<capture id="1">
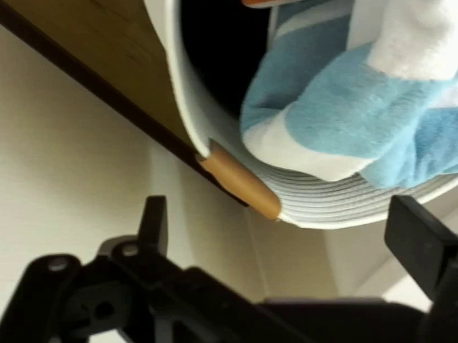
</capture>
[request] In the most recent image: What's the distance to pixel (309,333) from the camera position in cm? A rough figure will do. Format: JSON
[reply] {"estimate_cm": 9}
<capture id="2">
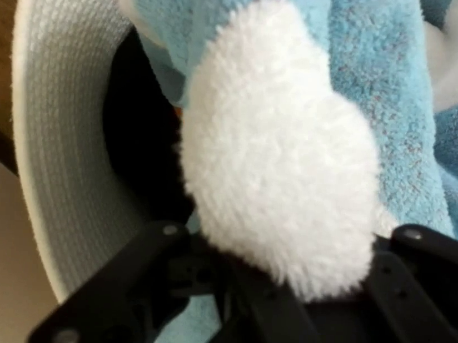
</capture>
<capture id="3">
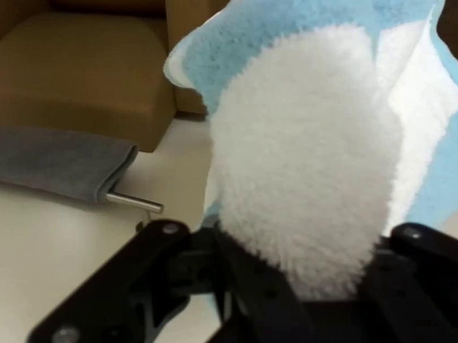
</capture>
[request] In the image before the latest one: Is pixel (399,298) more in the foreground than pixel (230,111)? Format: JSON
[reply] {"estimate": true}
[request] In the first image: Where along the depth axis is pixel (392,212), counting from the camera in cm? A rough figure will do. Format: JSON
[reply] {"estimate_cm": 16}
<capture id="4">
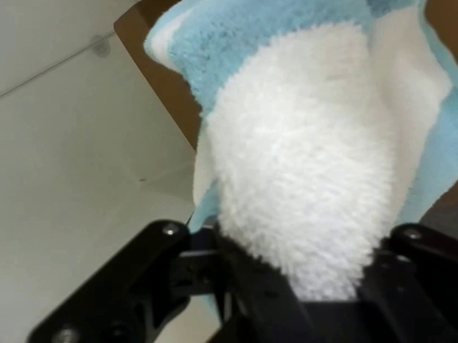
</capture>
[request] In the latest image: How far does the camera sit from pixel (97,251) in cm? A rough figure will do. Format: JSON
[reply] {"estimate_cm": 136}
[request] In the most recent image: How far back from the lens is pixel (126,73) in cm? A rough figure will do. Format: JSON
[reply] {"estimate_cm": 165}
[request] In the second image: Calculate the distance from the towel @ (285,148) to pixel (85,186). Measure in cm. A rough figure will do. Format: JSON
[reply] {"estimate_cm": 23}
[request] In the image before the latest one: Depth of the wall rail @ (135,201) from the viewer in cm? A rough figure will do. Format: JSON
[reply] {"estimate_cm": 73}
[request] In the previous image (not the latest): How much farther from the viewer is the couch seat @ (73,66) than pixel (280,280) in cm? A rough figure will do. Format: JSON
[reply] {"estimate_cm": 92}
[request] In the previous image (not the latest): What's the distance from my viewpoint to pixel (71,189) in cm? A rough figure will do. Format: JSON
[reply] {"estimate_cm": 73}
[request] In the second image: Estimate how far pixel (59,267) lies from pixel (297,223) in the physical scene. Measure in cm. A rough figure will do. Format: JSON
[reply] {"estimate_cm": 19}
